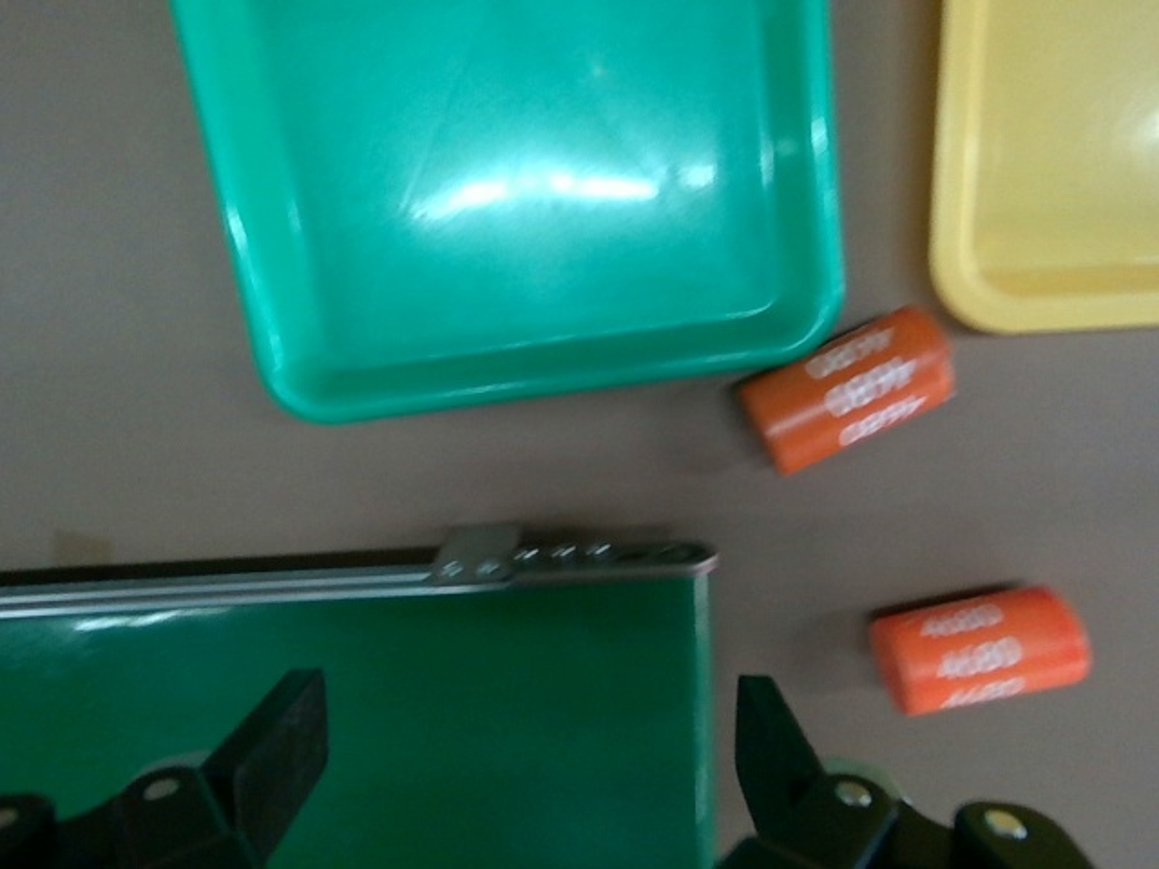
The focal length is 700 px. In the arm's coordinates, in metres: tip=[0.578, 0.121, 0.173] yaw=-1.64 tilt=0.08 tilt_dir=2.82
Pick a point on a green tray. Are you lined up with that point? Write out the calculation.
Green tray: pixel (489, 200)
Spot straight below the gripper: (565, 488)
Gap right in the image ≈ -0.030 m
Gap up in the image ≈ 0.133 m
Image right, in the arm's axes = (cos(yaw), sin(yaw)) = (cos(-1.64), sin(-1.64)) = (-0.069, -0.998)
Image up, in the arm's axes = (-sin(yaw), cos(yaw)) = (0.998, -0.069)
Move = gap right × image right + gap up × image up = -0.030 × (-0.069, -0.998) + 0.133 × (0.998, -0.069) = (0.135, 0.021) m
Target = tip + move = (0.578, 0.121) + (0.135, 0.021) = (0.713, 0.142) m
Length of the move = √(0.135² + 0.021²) = 0.137 m
Lined up (within 0.02 m)? 0.137 ≥ 0.02, so no
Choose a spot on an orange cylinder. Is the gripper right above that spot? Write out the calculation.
Orange cylinder: pixel (991, 647)
Spot straight below the gripper: (565, 488)
Gap right in the image ≈ 0.194 m
Gap up in the image ≈ -0.069 m
Image right, in the arm's axes = (cos(yaw), sin(yaw)) = (cos(-1.64), sin(-1.64)) = (-0.069, -0.998)
Image up, in the arm's axes = (-sin(yaw), cos(yaw)) = (0.998, -0.069)
Move = gap right × image right + gap up × image up = 0.194 × (-0.069, -0.998) + (-0.069) × (0.998, -0.069) = (-0.082, -0.189) m
Target = tip + move = (0.578, 0.121) + (-0.082, -0.189) = (0.496, -0.068) m
Length of the move = √((-0.082)² + (-0.189)²) = 0.206 m
Lined up (within 0.02 m)? 0.206 ≥ 0.02, so no
